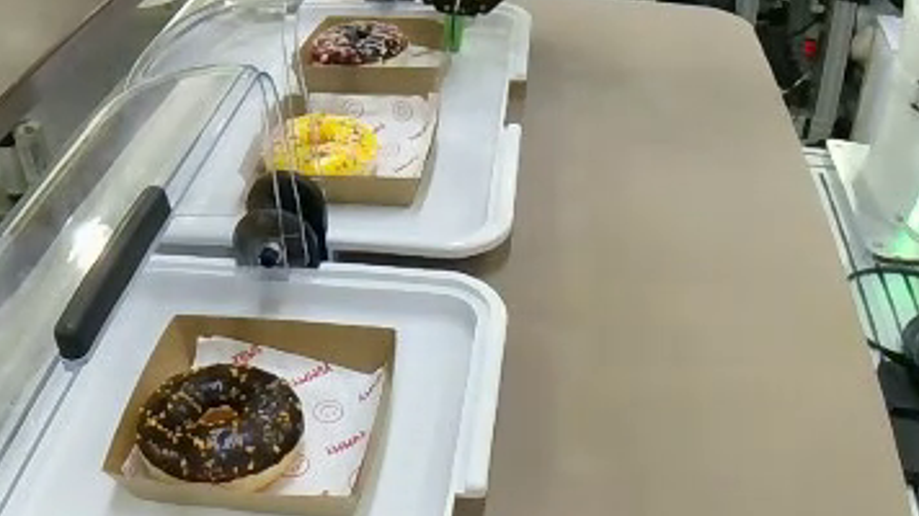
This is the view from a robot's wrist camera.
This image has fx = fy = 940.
I'd like to know the width of the chocolate donut near (223, 424).
1. 9.1 centimetres
2. 42.3 centimetres
3. 91.2 centimetres
4. 19.7 centimetres
1. 9.1 centimetres
